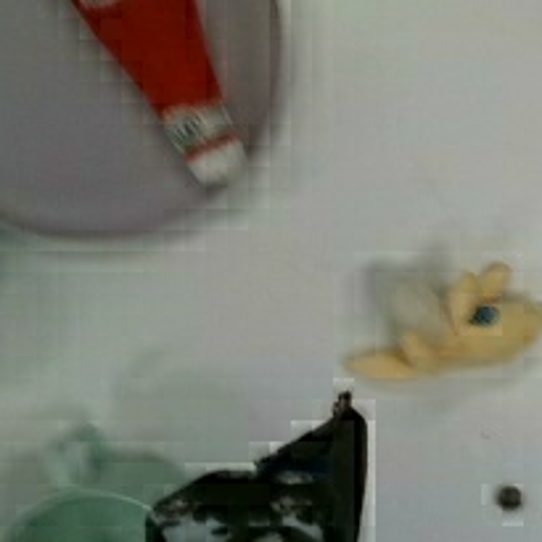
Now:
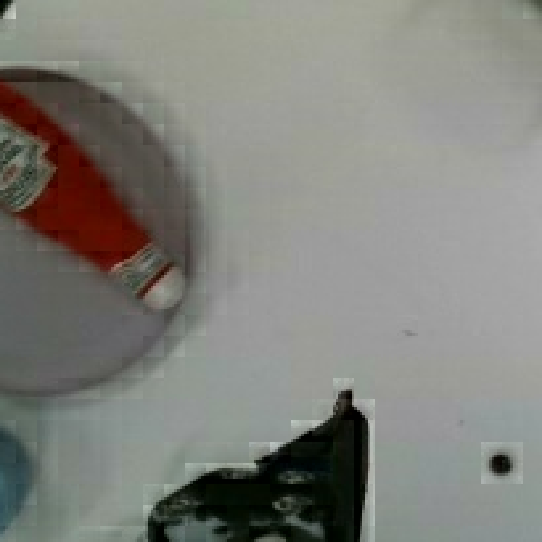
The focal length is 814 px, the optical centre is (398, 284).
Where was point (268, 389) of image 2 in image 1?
[110, 342]
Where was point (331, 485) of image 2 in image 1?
on the gripper
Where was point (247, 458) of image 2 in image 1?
[58, 410]
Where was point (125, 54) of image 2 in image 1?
out of view
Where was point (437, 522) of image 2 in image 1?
out of view
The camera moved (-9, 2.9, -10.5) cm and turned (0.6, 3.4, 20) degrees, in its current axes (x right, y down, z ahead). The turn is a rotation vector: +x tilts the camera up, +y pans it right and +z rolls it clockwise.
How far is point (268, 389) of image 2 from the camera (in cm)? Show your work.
In image 1: (110, 342)
Lens distortion: small
With the camera's turn undone = (110, 342) rotated by (-0.6, -3.4, -20) degrees = (95, 458)
Parallax in x = 95 − 268 = -173 px
Pixels from centre = 95 − 398 = -303 px
Depth = (focal length × move right − pixels from centre × move ahead) / parallax = (814 × (-9) − (-303) × (-10.5)) / (-173) = (-7326 − 3181.5) / (-173) = -10507.5 / (-173) = 60.7 cm
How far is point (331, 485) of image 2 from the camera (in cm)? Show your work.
In image 1: it moves with the camera, so can't triangulate
Depth by eye ≈ 12.1 cm
